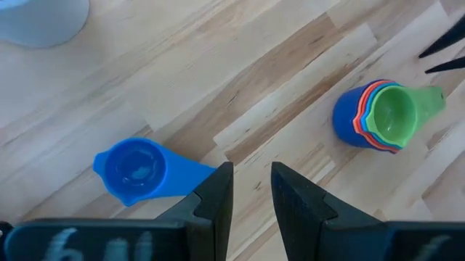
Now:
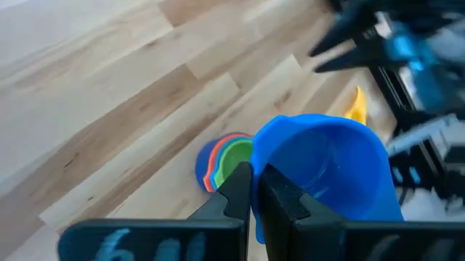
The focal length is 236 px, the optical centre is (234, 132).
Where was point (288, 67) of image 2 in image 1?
[431, 16]
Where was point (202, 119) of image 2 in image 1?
[339, 69]
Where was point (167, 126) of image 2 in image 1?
[309, 73]
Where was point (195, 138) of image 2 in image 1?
[332, 87]
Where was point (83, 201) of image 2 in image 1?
[242, 131]
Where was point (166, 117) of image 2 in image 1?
[308, 64]
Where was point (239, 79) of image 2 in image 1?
[377, 29]
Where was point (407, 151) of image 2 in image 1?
out of view
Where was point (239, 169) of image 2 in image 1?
on the gripper
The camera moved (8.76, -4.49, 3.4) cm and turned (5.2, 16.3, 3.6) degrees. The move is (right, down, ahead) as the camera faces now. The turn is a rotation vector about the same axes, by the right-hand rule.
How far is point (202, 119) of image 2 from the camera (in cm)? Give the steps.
Same point in image 1: (339, 69)
Lens distortion: small
Without the rotation = (339, 69) rotated by (-5.2, -16.3, -3.6) degrees = (262, 92)
Parallax in x = 262 − 202 = 60 px
Pixels from centre = 262 − 234 = 28 px
Depth = (focal length × move right − pixels from centre × move ahead) ÷ parallax = (236 × 8.76 − 28 × 3.4) ÷ 60 = (2067.36 − 95.2) ÷ 60 = 1972.16 ÷ 60 = 32.9 cm
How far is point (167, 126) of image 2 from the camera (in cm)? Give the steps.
Same point in image 1: (309, 73)
Lens distortion: small
Without the rotation = (309, 73) rotated by (-5.2, -16.3, -3.6) degrees = (236, 95)
Parallax in x = 236 − 167 = 69 px
Pixels from centre = 236 − 234 = 2 px
Depth = (focal length × move right − pixels from centre × move ahead) ÷ parallax = (236 × 8.76 − 2 × 3.4) ÷ 69 = (2067.36 − 6.8) ÷ 69 = 2060.56 ÷ 69 = 29.9 cm
